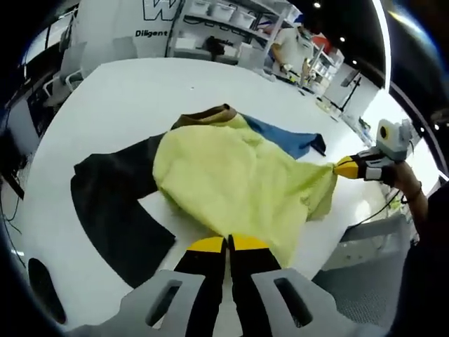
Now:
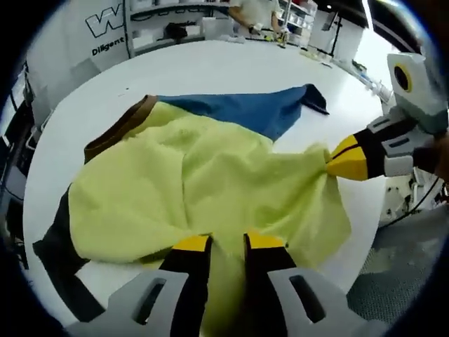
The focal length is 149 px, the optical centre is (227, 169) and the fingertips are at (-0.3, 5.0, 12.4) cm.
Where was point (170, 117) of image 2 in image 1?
[241, 126]
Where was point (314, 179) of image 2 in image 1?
[325, 173]
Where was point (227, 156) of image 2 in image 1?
[276, 158]
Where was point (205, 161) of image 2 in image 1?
[264, 157]
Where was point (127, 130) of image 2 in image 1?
[215, 121]
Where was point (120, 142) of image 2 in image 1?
[209, 125]
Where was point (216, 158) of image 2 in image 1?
[271, 157]
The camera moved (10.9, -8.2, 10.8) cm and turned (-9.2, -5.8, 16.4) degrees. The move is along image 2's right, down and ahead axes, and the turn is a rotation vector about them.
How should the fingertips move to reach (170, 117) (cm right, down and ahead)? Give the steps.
In image 1: (241, 126)
Lens distortion: too large to triangulate
Depth by eye ≈ 19.9 cm
Right of the camera ≈ -8.4 cm
Down from the camera ≈ -7.6 cm
From the fingertips = (right, down, depth) - fingertips = (-8.4, -7.6, 19.9) - (-0.3, 5.0, 12.4) = (-8.1, -12.6, 7.5) cm
Is that point where the fingertips would close? no
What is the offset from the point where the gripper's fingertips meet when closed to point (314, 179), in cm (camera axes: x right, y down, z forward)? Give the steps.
In image 1: (325, 173)
Lens distortion: too large to triangulate
Depth by eye ≈ 13.1 cm
Right of the camera ≈ 8.7 cm
Down from the camera ≈ 1.0 cm
From the fingertips = (right, down, depth) - fingertips = (8.7, 1.0, 13.1) - (-0.3, 5.0, 12.4) = (9.0, -4.0, 0.7) cm
Is that point where the fingertips would close? no
